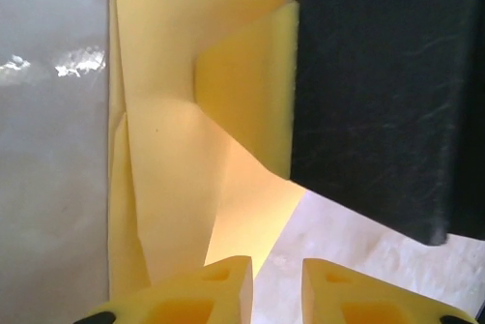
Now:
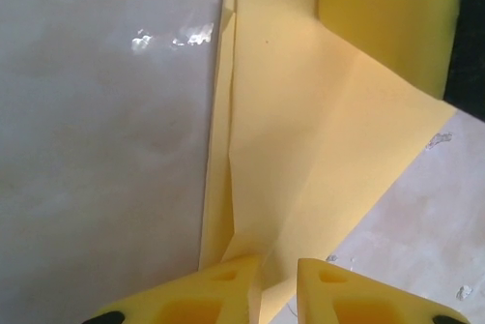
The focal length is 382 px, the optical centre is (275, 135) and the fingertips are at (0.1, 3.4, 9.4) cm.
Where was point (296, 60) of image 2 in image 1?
[181, 140]
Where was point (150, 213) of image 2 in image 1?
[48, 295]
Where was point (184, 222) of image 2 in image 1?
[86, 294]
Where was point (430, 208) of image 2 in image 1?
[309, 243]
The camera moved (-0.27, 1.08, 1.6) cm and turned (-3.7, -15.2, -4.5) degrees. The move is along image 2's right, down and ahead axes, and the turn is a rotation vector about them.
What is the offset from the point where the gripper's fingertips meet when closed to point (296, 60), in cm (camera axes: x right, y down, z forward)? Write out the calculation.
Match in image 1: (181, 140)
Lens distortion: small
With the camera's turn undone = (181, 140) rotated by (3.7, 15.2, 4.5) degrees = (285, 112)
Disparity in y = 112 - 60 = 52 px
Pixels from centre = 112 - 135 = -23 px
Depth = (focal length · move down - pixels from centre · move ahead) / disparity = (382 · 1.08 - (-23) · 1.6) / 52 = (412.56 - (-36.8)) / 52 = 449.36 / 52 = 8.6 cm
Right of the camera = (x - centre x) · depth / focal length = (296 - 275) · 8.6 / 382 = 0.5 cm
Down from the camera = (y - centre y) · depth / focal length = (60 - 135) · 8.6 / 382 = -1.7 cm
From the fingertips = (right, down, depth) - fingertips = (0.5, -1.7, 8.6) - (0.1, 3.4, 9.4) = (0.4, -5.1, -0.8) cm
Would the fingertips close on that exact spot? no
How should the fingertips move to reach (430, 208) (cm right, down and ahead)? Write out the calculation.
Match in image 1: (309, 243)
Lens distortion: small
With the camera's turn undone = (309, 243) rotated by (3.7, 15.2, 4.5) degrees = (406, 229)
Disparity in x = 406 - 430 = -24 px
Pixels from centre = 406 - 275 = 131 px
Depth = (focal length · move right - pixels from centre · move ahead) / disparity = (382 · (-0.27) - 131 · 1.6) / (-24) = (-103.14 - 209.6) / (-24) = -312.74 / (-24) = 13.0 cm
Right of the camera = (x - centre x) · depth / focal length = (430 - 275) · 13.0 / 382 = 5.3 cm
Down from the camera = (y - centre y) · depth / focal length = (208 - 135) · 13.0 / 382 = 2.5 cm
From the fingertips = (right, down, depth) - fingertips = (5.3, 2.5, 13.0) - (0.1, 3.4, 9.4) = (5.2, -0.9, 3.6) cm
Would the fingertips close on that exact spot? no
